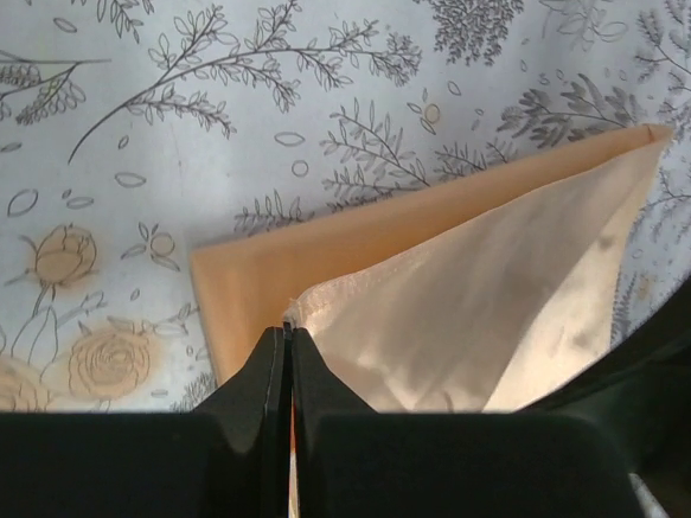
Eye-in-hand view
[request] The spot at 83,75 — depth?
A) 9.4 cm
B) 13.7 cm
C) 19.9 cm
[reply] B)
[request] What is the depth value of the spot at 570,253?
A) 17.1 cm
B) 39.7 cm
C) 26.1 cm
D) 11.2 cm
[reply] C)
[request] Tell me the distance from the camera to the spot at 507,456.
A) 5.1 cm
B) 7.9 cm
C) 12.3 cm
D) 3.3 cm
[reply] D)
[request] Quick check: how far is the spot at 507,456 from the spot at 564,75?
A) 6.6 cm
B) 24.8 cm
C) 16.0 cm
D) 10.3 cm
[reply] B)
